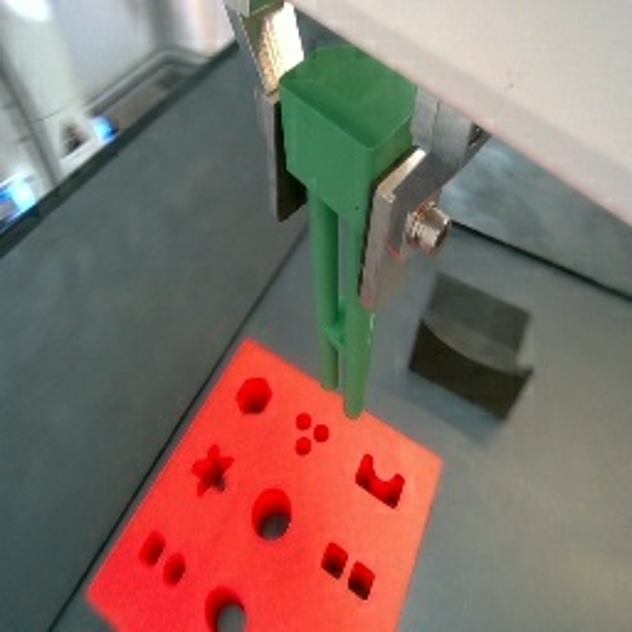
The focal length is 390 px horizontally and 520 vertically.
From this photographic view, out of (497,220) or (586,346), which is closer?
(586,346)

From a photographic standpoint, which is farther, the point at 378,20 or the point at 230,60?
the point at 230,60

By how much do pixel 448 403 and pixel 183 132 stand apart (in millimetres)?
407

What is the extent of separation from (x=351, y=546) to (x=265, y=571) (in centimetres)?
7.5

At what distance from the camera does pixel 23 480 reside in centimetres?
34.0

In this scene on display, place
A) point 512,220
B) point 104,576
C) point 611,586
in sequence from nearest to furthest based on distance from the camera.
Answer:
1. point 104,576
2. point 611,586
3. point 512,220

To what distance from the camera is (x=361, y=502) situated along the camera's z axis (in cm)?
35.0

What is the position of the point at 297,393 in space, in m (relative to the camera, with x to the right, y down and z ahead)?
(-0.012, 0.059, 0.406)

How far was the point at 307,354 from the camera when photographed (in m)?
0.49

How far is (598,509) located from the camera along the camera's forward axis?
1.288ft

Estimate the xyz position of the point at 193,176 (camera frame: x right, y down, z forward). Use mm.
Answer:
(-144, -134, 483)

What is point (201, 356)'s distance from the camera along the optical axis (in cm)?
46.6

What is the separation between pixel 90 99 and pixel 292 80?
0.92 meters

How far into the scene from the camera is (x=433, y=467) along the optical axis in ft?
1.20

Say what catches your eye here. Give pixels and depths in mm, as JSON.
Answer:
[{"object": "board", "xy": [272, 507], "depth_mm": 380}]

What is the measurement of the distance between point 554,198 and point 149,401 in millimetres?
579

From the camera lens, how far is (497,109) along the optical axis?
0.229 ft

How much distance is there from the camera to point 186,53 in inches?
39.23
